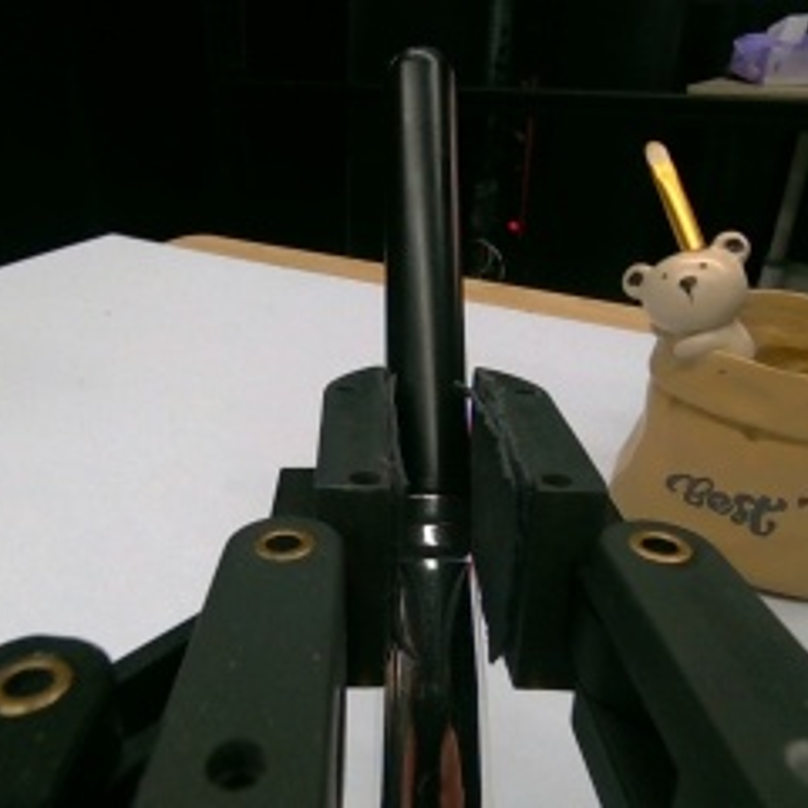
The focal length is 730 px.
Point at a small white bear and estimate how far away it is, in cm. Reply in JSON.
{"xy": [691, 291], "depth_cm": 20.5}
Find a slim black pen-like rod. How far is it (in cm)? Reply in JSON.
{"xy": [422, 244], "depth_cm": 9.4}
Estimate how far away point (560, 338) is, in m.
0.425
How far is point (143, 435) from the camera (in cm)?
33.8
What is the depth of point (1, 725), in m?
0.051
